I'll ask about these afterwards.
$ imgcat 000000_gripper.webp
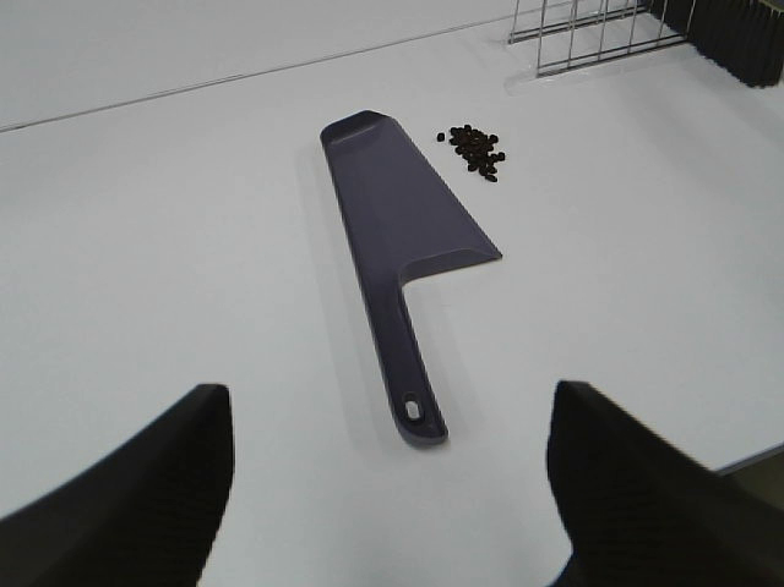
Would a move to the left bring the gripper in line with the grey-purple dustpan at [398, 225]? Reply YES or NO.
NO

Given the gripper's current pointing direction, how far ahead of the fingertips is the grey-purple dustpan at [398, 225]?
390 mm more.

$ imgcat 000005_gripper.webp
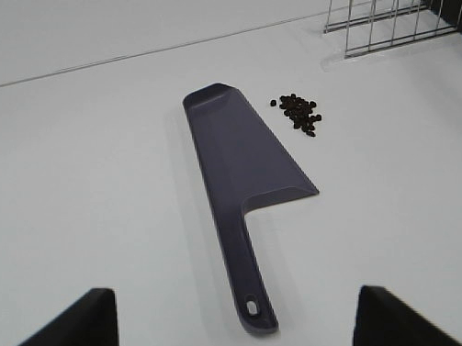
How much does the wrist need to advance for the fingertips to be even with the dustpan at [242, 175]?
382 mm more.

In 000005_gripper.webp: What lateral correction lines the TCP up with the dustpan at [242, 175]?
Roughly 13 mm to the right.

